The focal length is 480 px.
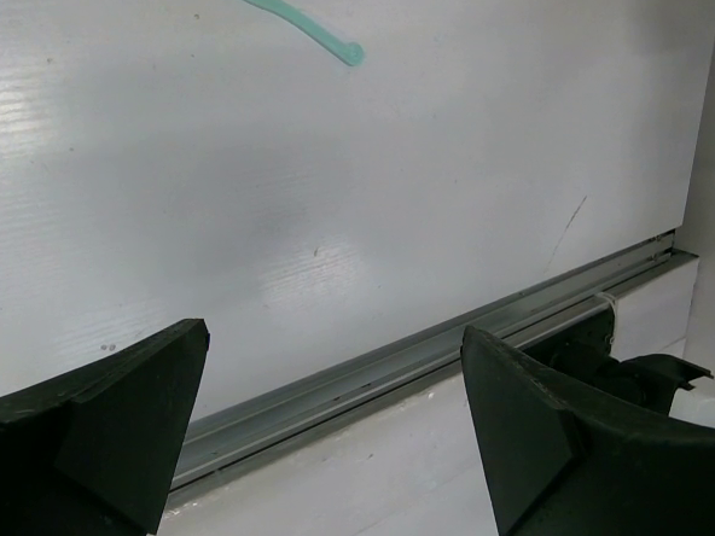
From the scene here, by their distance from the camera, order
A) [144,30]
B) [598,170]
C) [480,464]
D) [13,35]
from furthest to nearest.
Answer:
[480,464], [598,170], [144,30], [13,35]

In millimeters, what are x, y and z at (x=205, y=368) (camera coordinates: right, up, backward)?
(-117, -78, -360)

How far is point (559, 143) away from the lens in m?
0.488

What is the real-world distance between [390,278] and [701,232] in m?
0.530

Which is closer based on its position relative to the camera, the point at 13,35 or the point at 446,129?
the point at 13,35

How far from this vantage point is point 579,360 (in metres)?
0.543

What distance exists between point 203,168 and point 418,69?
0.188 m

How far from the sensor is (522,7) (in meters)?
0.416

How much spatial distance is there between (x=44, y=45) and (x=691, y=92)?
66.6 centimetres

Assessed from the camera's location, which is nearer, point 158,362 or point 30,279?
point 158,362

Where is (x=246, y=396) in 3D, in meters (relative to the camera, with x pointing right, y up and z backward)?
(-0.091, -0.106, -0.386)

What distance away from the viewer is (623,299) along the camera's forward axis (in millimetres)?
622

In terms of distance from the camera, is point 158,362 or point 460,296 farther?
point 460,296

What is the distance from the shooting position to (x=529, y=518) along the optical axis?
9.3 cm

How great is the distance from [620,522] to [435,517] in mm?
566

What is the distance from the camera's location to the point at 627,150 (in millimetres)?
548

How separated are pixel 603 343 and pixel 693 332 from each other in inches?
8.53

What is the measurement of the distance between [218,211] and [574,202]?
1.281 feet

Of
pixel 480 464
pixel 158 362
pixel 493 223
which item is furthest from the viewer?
pixel 480 464

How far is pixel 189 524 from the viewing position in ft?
1.262

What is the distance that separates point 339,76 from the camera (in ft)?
1.148

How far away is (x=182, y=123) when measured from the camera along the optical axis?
30.5 cm

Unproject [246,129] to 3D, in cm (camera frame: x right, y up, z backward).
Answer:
(-7.6, 9.5, -32.7)
